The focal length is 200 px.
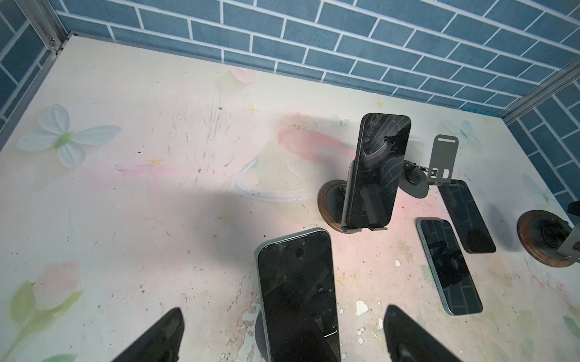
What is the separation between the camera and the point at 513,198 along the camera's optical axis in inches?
19.11

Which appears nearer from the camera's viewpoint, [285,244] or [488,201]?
[285,244]

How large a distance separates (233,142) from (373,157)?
9.16 inches

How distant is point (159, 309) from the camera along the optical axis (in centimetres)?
23.9

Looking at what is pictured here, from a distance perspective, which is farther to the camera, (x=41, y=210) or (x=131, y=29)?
(x=131, y=29)

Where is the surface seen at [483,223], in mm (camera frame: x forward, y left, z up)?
(412, -410, -48)

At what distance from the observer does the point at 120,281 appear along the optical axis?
0.795ft

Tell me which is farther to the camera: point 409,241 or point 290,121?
point 290,121

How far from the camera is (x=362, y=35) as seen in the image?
450 millimetres

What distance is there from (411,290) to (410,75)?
20.07 inches

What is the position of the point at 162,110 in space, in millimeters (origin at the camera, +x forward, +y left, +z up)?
(360, 212, 145)

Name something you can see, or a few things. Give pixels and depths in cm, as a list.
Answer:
- phone [296,291]: 17.5 cm

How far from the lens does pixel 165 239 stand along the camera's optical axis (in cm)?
27.3

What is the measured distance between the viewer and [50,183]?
271mm

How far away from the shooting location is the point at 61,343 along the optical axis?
0.209m

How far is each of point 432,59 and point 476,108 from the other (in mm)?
295

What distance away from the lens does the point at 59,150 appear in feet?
0.958

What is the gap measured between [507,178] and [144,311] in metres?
0.796
